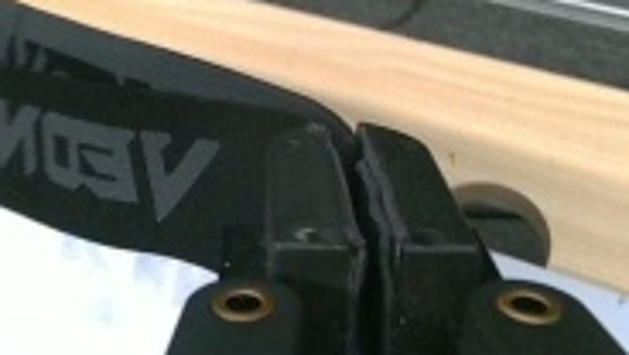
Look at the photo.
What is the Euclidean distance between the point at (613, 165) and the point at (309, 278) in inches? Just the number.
10.3
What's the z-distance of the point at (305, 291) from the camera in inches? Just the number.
3.0
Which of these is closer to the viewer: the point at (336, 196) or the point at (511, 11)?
point at (336, 196)
